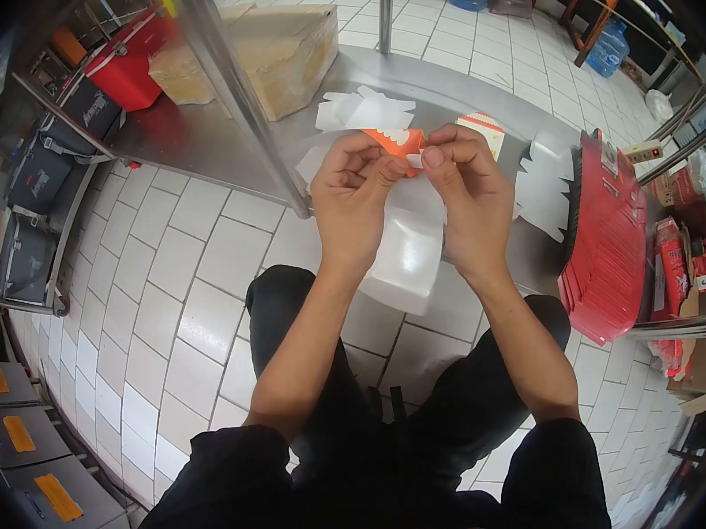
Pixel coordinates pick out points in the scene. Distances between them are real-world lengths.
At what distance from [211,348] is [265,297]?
1.525ft

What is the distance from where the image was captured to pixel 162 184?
79.6 centimetres

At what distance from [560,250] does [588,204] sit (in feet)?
0.462

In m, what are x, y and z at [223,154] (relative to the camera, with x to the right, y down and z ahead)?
(-0.329, -0.278, 0.593)

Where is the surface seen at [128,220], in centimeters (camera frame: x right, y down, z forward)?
(-88.3, -16.6, 78.4)

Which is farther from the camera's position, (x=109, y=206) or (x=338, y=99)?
(x=109, y=206)

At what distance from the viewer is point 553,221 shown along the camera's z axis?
1.723 feet

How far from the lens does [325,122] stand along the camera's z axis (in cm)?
60.2

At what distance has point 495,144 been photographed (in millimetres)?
479

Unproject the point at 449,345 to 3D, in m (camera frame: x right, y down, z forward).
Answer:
(0.246, 0.209, 0.642)

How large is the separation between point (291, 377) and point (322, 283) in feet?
0.377

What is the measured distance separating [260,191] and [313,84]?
0.327 metres

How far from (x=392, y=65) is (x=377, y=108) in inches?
10.38

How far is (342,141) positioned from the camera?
0.202m

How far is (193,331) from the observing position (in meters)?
0.696

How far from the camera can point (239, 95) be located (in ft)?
0.786

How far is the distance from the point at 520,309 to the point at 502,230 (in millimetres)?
85

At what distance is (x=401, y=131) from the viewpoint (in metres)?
0.193

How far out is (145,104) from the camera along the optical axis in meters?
0.636
